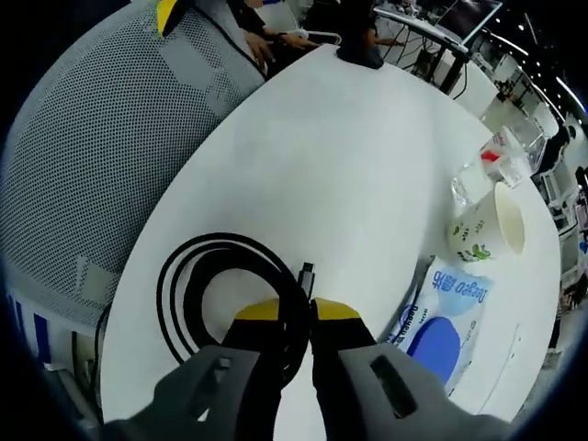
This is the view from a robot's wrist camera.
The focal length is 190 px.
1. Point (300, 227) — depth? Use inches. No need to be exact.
Depth: 7 in.
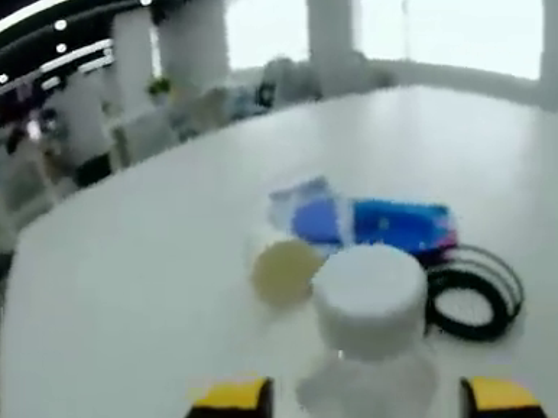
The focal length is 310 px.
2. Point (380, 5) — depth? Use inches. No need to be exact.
Depth: 92 in.
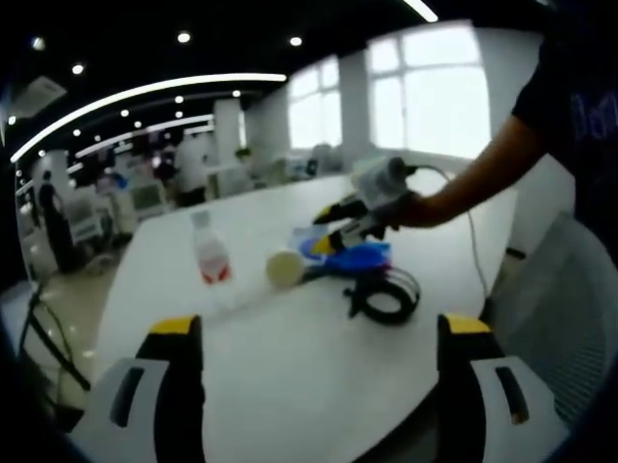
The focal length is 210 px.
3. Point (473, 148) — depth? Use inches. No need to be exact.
Depth: 67 in.
